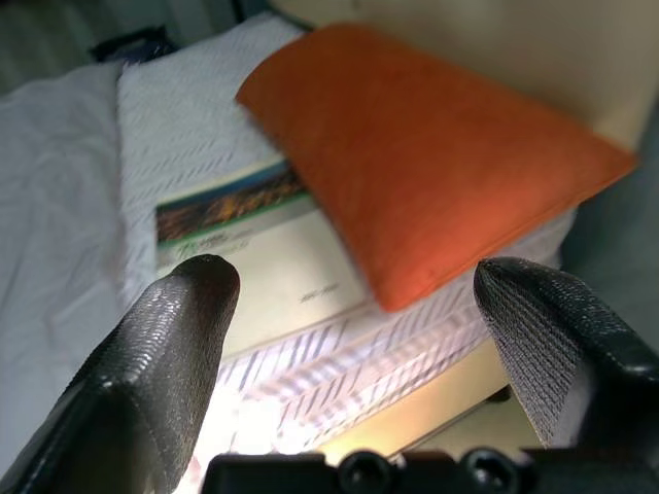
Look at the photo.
Operator: What's the camera's distance to pixel 30,180?
Robot: 25.3 in.
Operator: How much distance separates the camera from pixel 379,127?
Robot: 15.8 in.
Operator: I want to know how far pixel 363,268 is from the camera.
Robot: 13.9 in.
Operator: Say the depth of pixel 417,164.
Robot: 14.0 in.
Operator: pixel 597,130 further than 8 in from cam
Robot: Yes.
Operator: Can you measure pixel 597,130 to pixel 417,164?
Robot: 7.3 in.
Operator: Which of pixel 258,68 and pixel 135,308 is the camera farther from?
Robot: Pixel 258,68.
